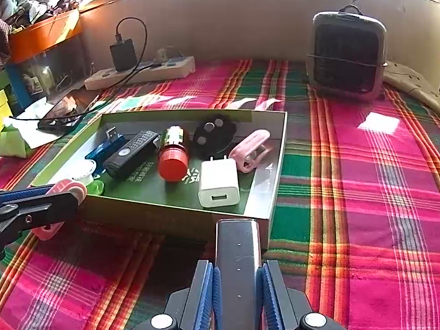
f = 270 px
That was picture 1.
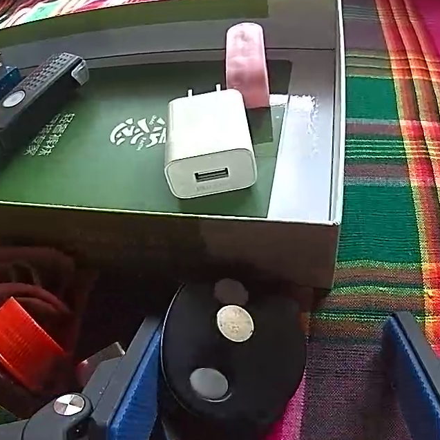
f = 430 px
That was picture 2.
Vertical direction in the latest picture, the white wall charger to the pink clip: up.
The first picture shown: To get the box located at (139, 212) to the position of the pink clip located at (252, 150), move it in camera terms 89 mm right, 55 mm up and 45 mm forward.
